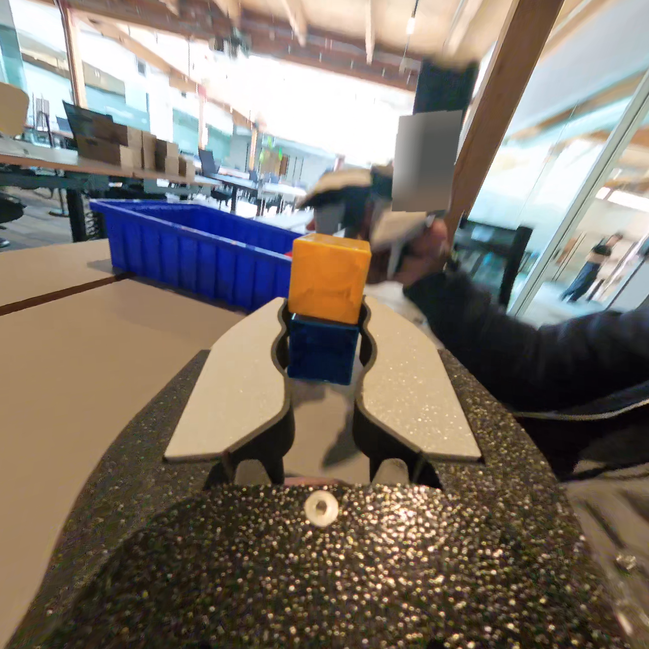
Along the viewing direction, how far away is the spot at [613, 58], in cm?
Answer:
239.7 cm
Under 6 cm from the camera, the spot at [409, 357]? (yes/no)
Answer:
no
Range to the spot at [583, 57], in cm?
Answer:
275.8 cm
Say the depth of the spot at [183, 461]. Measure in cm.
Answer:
6.0 cm
